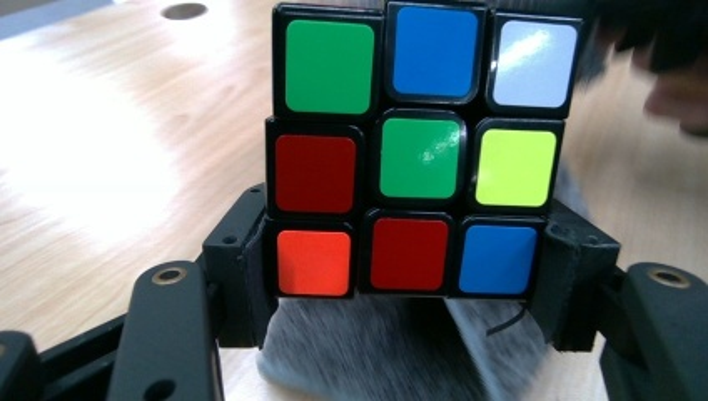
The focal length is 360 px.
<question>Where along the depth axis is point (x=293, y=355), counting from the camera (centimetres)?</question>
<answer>16.0 centimetres</answer>
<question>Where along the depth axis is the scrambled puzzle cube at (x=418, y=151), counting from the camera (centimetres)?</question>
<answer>7.8 centimetres</answer>
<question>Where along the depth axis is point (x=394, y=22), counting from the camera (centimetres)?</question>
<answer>7.1 centimetres</answer>
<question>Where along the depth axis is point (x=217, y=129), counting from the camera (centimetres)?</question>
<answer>26.5 centimetres</answer>
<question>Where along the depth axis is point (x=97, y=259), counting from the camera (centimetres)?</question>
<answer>19.0 centimetres</answer>
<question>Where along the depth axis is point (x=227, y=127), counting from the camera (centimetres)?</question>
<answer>26.7 centimetres</answer>
